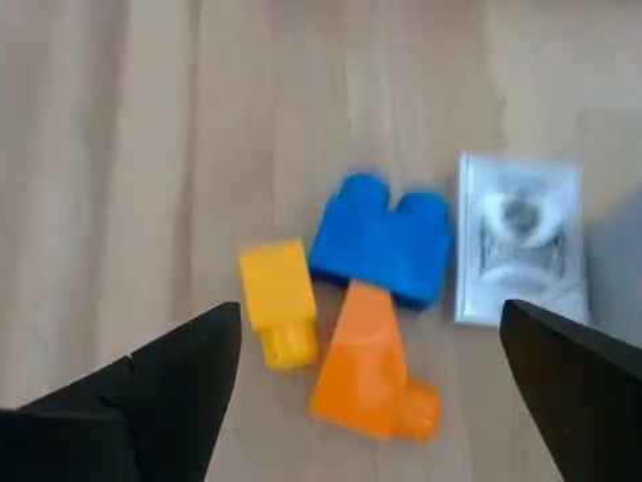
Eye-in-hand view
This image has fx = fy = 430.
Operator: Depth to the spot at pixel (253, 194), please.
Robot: approximately 25.0 cm
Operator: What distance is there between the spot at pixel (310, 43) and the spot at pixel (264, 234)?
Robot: approximately 13.3 cm
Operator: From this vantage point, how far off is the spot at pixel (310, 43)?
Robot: approximately 28.1 cm
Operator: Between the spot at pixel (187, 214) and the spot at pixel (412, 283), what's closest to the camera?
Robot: the spot at pixel (412, 283)
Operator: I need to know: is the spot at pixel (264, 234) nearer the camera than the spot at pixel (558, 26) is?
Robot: yes
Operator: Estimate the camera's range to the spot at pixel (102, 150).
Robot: approximately 25.8 cm
